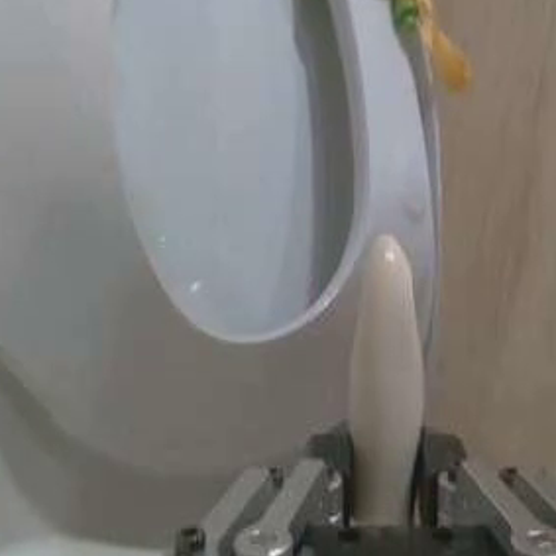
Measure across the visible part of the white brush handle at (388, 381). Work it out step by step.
True size ≈ 2.1 cm
Edges: (350, 381), (423, 381)
Size in pixels = 423 − 350 = 73 px
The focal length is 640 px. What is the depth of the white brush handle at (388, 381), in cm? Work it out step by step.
Depth = focal length × true size / size in pixels = 640 × 2.1 / 73 = 18.4 cm
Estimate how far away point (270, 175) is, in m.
0.50
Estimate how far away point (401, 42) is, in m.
0.56
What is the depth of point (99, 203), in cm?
32.3
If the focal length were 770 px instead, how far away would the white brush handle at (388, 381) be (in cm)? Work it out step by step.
Depth = focal length × true size / size in pixels = 770 × 2.1 / 73 = 22.2 cm
